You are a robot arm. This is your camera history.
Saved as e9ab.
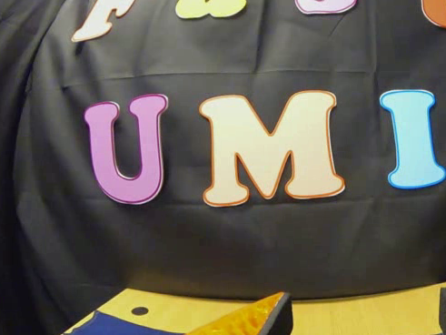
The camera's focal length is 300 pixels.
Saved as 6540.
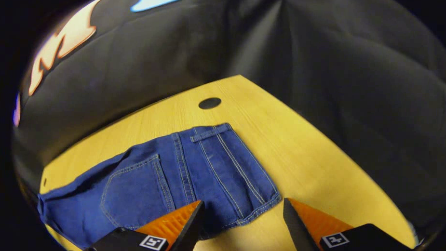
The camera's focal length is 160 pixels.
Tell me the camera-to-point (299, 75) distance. ~56.9 centimetres
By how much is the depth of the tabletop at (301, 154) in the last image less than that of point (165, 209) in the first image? 54.7 centimetres
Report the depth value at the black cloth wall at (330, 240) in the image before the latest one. ~67.1 centimetres
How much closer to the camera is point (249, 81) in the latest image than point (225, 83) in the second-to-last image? 22.1 centimetres
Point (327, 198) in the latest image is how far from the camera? ~13.2 centimetres
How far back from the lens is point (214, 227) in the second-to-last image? ~72.1 centimetres
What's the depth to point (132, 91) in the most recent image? ~39.6 centimetres
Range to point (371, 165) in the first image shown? ~63.9 centimetres
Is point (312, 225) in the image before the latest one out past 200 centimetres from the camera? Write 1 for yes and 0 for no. 0
